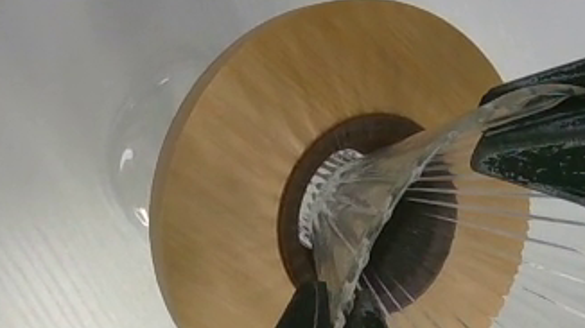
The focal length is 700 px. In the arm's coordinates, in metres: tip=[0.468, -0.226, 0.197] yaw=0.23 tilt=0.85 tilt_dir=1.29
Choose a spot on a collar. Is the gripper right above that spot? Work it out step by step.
Collar: pixel (234, 199)
Where the gripper would land: (272, 275)
Offset right in the image ≈ -0.010 m
Offset up in the image ≈ 0.021 m
Image right, in the arm's axes = (cos(yaw), sin(yaw)) = (cos(0.23), sin(0.23)) = (0.974, 0.228)
Image up, in the arm's axes = (-sin(yaw), cos(yaw)) = (-0.228, 0.974)
Move = offset right · image right + offset up · image up = -0.010 · (0.974, 0.228) + 0.021 · (-0.228, 0.974) = (-0.015, 0.018) m
New position = tip + move = (0.468, -0.226) + (-0.015, 0.018) = (0.453, -0.208) m
Length of the move = √((-0.015)² + 0.018²) = 0.023 m
Lined up (within 0.02 m)? 0.023 ≥ 0.02, so no
